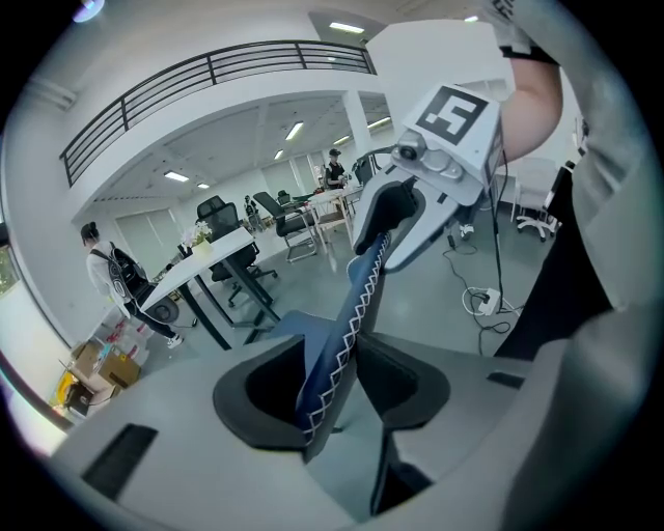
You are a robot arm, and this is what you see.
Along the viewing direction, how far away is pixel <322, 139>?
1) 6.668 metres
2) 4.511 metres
2
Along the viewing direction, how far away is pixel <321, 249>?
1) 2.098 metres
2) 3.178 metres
1
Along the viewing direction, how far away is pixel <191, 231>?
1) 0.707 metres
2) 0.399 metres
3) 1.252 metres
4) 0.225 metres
1
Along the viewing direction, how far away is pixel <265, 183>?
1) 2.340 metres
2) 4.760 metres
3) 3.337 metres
2
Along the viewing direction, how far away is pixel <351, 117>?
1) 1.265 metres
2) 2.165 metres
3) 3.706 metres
2
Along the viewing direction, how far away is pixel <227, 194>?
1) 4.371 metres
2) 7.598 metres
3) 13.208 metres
1
